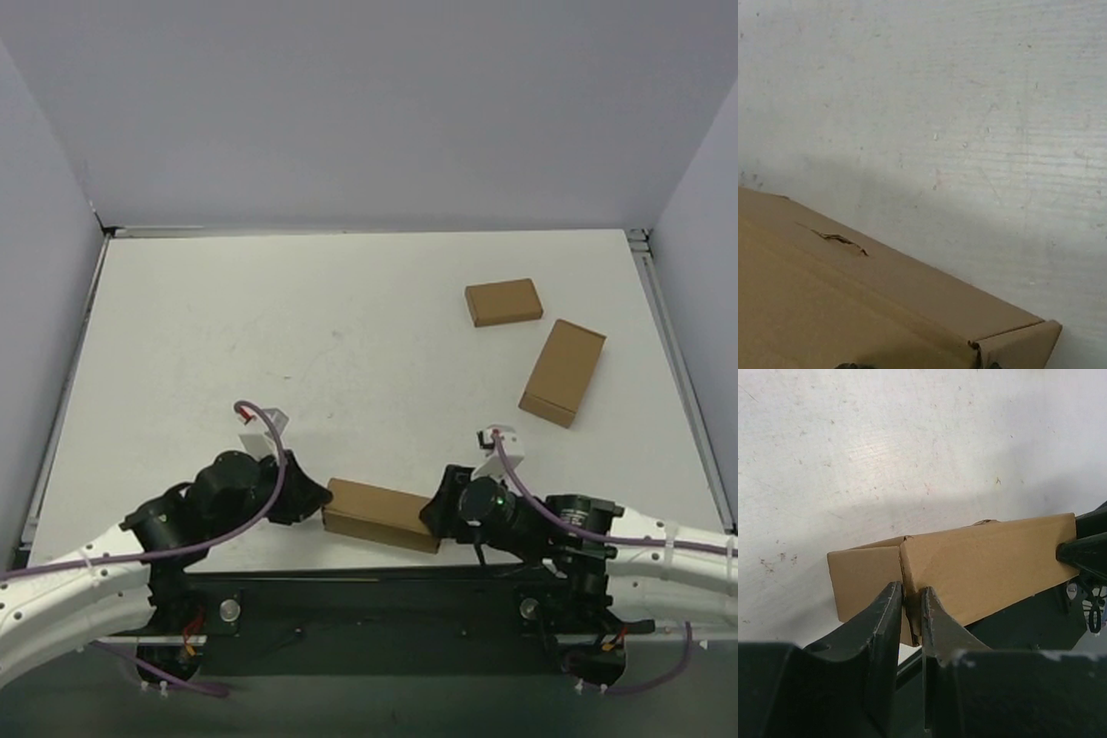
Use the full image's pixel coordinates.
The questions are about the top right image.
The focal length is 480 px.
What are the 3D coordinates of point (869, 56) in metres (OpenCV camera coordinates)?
(-0.029, -0.070, 0.260)

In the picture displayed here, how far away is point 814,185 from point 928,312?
0.154 m

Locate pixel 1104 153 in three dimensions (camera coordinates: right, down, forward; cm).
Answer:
(7.7, -1.3, 19.9)

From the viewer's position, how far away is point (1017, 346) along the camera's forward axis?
0.147 m

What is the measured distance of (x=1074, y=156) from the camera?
0.205 metres

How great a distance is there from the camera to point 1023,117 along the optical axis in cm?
21.7

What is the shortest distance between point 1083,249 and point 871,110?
0.130 metres

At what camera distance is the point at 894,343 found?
0.133 metres

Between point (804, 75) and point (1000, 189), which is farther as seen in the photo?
point (804, 75)

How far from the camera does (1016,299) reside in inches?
8.38

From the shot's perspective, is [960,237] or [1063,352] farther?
[960,237]

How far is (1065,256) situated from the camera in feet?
0.668

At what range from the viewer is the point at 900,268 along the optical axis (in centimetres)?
19.6

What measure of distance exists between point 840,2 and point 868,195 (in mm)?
112

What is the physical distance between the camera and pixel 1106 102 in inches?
7.88

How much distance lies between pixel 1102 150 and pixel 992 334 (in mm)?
100

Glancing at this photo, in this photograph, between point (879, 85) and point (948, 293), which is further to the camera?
point (879, 85)
